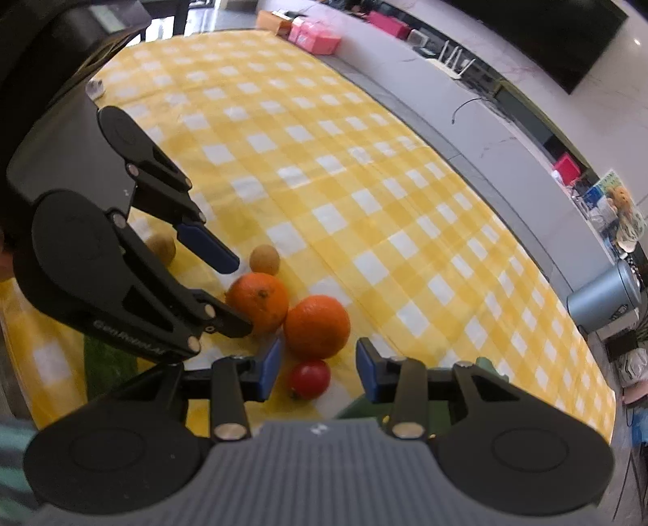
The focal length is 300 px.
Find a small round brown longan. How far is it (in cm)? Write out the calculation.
Pixel: (264, 258)
Edges: (250, 256), (280, 262)
Apparent size = √((280 - 250)² + (262 - 256)²) = 31 px
True size ≈ 2.5 cm
Depth = focal length · true size / apparent size = 300 · 2.5 / 31 = 24.2 cm
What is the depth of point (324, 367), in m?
0.200
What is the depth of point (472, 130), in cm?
132.2
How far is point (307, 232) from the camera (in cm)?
28.0
